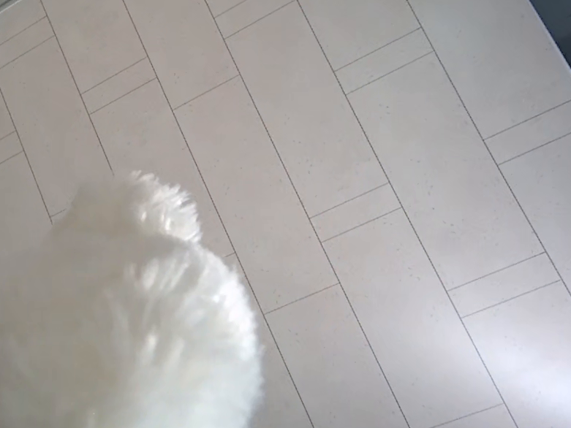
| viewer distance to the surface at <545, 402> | 0.832 m |
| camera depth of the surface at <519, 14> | 0.836 m |
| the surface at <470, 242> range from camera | 0.829 m |
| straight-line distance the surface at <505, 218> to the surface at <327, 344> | 0.289 m |
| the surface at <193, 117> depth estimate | 0.790 m |
